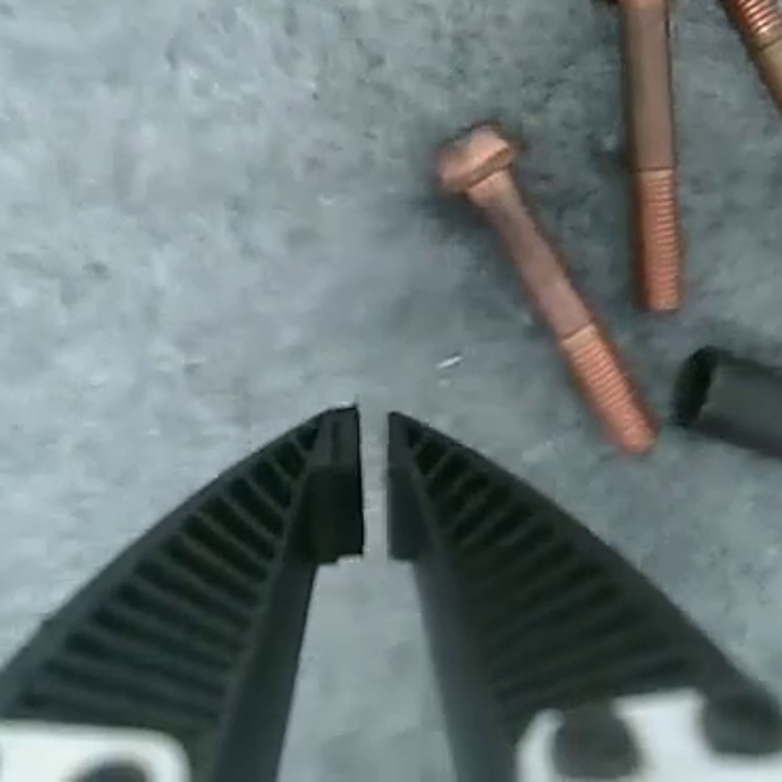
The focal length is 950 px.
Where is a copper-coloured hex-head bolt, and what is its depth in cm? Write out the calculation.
Pixel: (474, 163)
Opposite edges: (458, 137), (657, 431)
Size in the image = √((657 - 458)² + (431 - 137)²) = 355 px
Real size ≈ 7.4 cm
Distance = focal length × real size / size in the image = 950 × 7.4 / 355 = 19.8 cm
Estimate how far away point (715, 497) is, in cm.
20.5
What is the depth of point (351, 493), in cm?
11.8
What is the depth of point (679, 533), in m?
0.205
